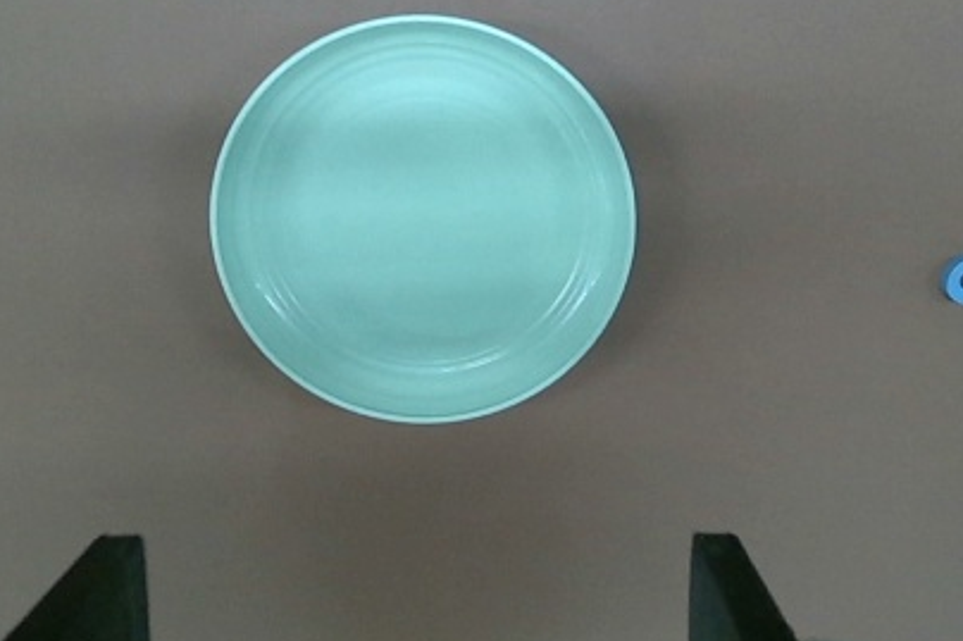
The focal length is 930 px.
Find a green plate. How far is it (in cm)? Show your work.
Location: (427, 206)
Endpoints: (210, 219), (635, 219)
Apparent size = 635 - 210 = 425 px
Actual size ≈ 19.7 cm
Depth = focal length × actual size / apparent size = 930 × 19.7 / 425 = 43.1 cm
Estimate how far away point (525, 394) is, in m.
0.453
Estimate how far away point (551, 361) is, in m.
0.454
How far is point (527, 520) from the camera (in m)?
0.499
